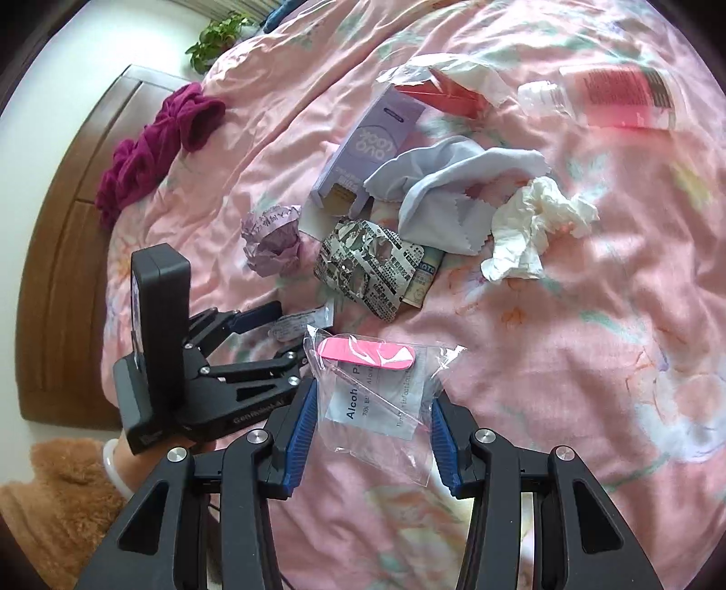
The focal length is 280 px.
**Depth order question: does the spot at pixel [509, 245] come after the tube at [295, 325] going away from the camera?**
No

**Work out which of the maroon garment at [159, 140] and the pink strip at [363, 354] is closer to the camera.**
The pink strip

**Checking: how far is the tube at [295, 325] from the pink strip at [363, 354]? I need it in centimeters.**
12.5 centimeters

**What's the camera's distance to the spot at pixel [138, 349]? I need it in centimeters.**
12.0 centimeters

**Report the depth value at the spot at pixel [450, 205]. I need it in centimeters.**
15.7 centimeters

